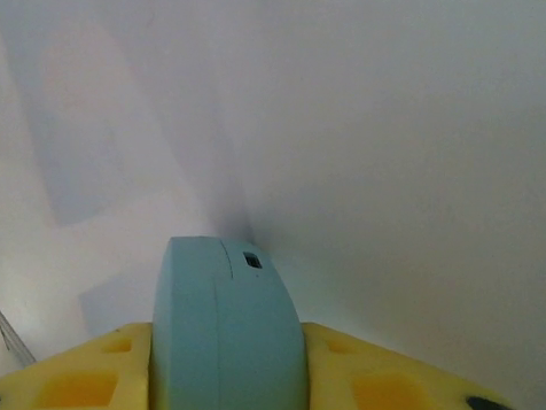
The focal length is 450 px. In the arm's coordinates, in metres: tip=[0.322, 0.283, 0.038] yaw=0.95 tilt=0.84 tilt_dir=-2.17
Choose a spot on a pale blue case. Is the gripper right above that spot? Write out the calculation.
Pale blue case: pixel (226, 358)
Going straight down, the gripper lands at: (303, 297)
Gap right in the picture ~ 0.011 m (measured in the arm's xy plane; from this camera angle, the point appears left of the landing spot)
Gap up in the picture ~ 0.014 m (measured in the arm's xy plane; from this camera angle, the point appears below the landing spot)
Picture right, in the arm's axes = (cos(yaw), sin(yaw)) = (cos(0.95), sin(0.95)) = (0.582, 0.813)
Picture up, in the arm's axes = (-sin(yaw), cos(yaw)) = (-0.813, 0.582)
Move = gap right * picture right + gap up * picture up = 0.011 * (0.582, 0.813) + 0.014 * (-0.813, 0.582) = (-0.005, 0.017) m
Target = tip + move = (0.322, 0.283) + (-0.005, 0.017) = (0.317, 0.300) m
Distance to move = sqrt((-0.005)**2 + 0.017**2) = 0.018 m
Lined up (within 0.02 m)? 0.018 < 0.02, so yes
